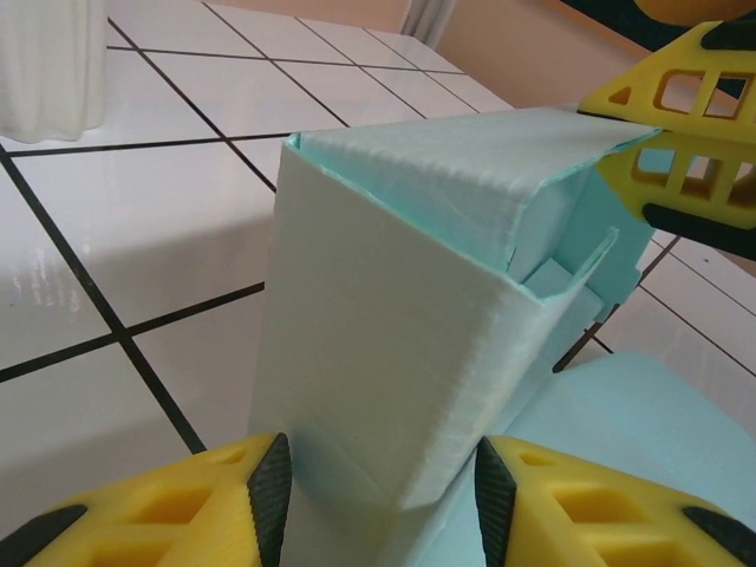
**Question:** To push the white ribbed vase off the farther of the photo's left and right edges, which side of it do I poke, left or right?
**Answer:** left

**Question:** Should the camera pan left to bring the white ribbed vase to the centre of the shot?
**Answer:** yes

